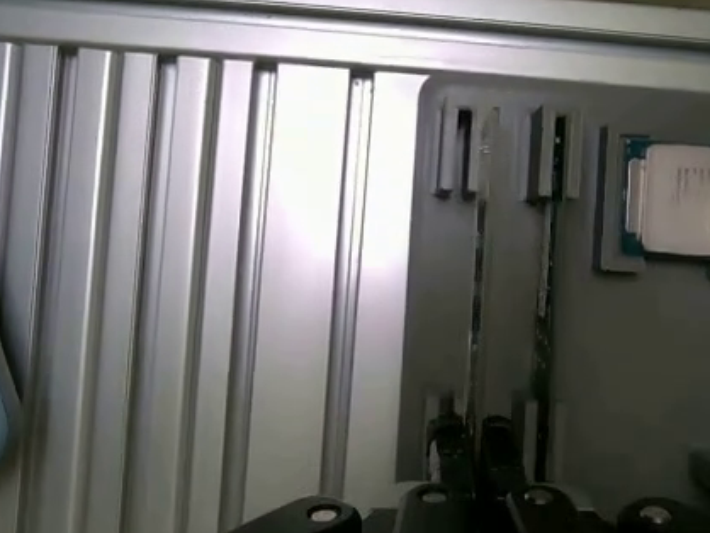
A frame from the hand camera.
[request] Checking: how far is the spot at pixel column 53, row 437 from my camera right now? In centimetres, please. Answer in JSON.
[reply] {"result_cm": 27.7}
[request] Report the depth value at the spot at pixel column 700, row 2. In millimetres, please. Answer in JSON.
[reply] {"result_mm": 1079}
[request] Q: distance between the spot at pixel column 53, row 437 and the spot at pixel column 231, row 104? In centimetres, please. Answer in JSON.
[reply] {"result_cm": 15.0}
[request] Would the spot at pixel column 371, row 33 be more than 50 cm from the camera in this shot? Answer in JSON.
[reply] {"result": false}
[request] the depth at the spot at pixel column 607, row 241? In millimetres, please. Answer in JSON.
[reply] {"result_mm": 247}
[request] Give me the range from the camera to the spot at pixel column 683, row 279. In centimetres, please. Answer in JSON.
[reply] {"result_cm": 25.5}
